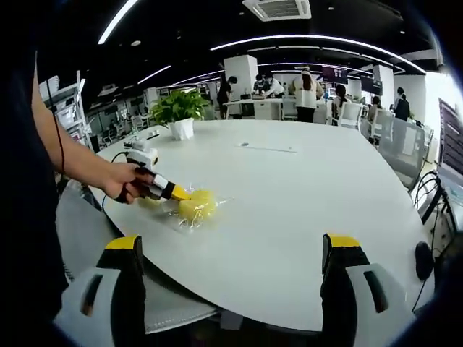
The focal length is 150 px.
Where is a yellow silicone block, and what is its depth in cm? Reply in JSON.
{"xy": [198, 209], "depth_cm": 31.6}
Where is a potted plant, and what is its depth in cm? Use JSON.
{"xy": [176, 111], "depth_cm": 75.7}
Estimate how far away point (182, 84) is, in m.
5.21
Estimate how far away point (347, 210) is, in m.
0.28
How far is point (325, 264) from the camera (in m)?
0.07
